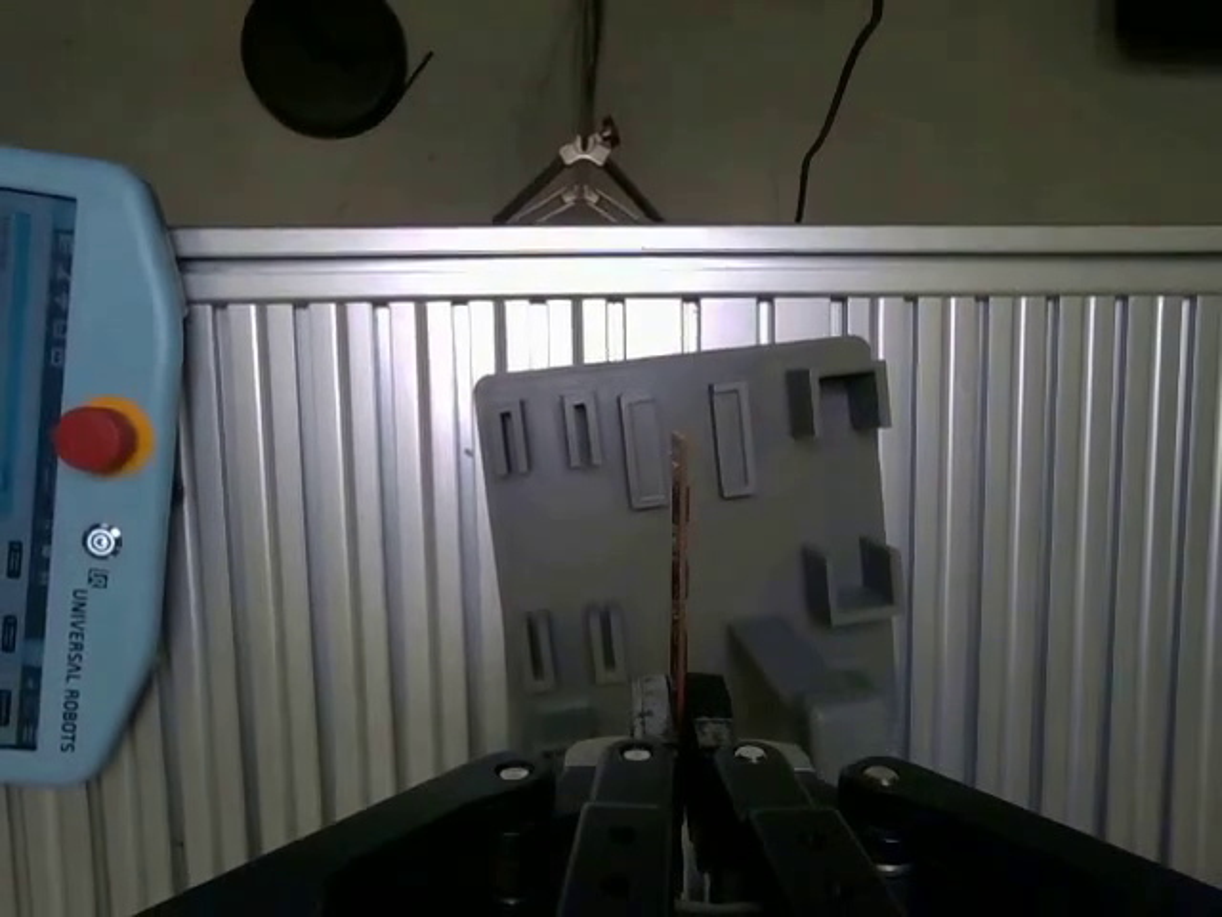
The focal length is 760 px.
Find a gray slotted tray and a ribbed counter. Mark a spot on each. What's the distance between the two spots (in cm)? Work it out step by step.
Gray slotted tray: pixel (764, 505), depth ≈ 39.3 cm
Ribbed counter: pixel (327, 575), depth ≈ 38.6 cm
Offset in the image plane ≈ 22.8 cm
Depth offset = 39.3 - 38.6 = 0.7 cm
Straight-line distance = sqrt(offset in the image plane^2 + depth offset^2) = sqrt(22.8^2 + 0.7^2) = 22.8 cm
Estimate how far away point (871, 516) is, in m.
0.398
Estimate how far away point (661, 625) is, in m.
0.395
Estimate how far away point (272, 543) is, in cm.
38.3
